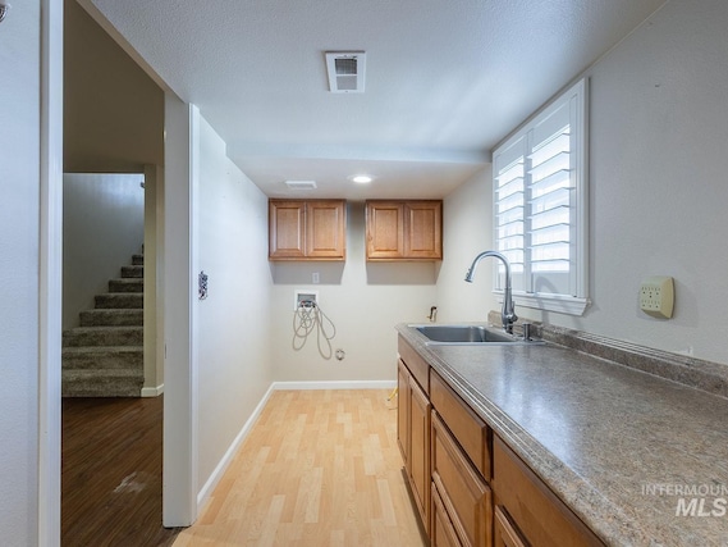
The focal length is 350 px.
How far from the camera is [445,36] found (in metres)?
1.32

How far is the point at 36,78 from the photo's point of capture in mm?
903

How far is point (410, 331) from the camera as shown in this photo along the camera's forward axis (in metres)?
2.11

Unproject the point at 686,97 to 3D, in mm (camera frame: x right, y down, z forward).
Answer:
(997, -542, 1098)

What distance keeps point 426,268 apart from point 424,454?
2.54 metres

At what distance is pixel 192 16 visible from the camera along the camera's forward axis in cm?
122

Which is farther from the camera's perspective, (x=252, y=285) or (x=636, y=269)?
(x=252, y=285)

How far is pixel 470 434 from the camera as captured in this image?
1068mm

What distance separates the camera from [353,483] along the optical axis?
2.12 metres

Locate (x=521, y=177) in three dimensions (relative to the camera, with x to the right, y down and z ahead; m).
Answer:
(0.88, -0.54, 1.98)

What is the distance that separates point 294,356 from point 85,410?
1.97 m

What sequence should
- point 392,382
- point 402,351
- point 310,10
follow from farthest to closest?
point 392,382, point 402,351, point 310,10

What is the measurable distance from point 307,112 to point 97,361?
3610 millimetres

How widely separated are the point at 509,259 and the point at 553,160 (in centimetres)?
63

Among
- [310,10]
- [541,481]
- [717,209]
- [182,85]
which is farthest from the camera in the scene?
[182,85]

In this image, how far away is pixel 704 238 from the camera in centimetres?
105

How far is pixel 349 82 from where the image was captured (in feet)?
5.31

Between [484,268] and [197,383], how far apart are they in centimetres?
203

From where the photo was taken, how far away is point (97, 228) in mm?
4623

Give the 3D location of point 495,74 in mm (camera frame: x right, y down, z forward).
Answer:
(589, -888, 1575)

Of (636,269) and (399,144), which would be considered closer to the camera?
(636,269)

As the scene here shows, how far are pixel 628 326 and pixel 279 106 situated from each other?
6.16ft
